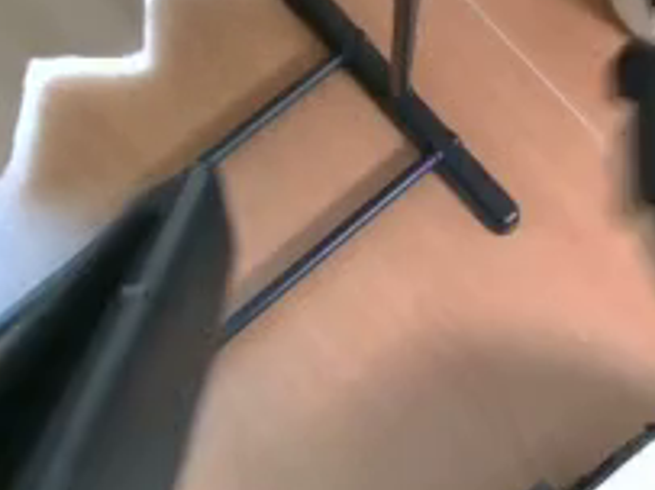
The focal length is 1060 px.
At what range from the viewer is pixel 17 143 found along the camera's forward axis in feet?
4.25

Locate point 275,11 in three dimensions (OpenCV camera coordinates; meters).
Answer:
(-0.057, -0.286, 1.317)

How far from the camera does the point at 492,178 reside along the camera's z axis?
1.23 metres

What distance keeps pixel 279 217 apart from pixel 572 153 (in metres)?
0.36

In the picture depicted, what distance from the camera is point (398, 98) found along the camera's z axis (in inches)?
49.05

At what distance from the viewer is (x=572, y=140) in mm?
1272

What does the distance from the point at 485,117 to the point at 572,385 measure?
0.34 m

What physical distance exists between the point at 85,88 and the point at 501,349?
1.893ft

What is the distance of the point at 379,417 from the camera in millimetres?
1217

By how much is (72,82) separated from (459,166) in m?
0.47

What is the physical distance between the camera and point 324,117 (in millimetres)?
1289

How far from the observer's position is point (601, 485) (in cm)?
93.7

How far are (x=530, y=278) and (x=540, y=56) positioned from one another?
28.4 centimetres

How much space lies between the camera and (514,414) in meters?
1.21

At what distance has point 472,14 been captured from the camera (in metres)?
1.31

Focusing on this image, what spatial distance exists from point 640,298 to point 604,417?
0.15 meters

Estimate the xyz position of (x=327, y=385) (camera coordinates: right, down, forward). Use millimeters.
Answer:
(5, 160, 1227)

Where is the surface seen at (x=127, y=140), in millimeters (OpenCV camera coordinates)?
(-225, -123, 1293)
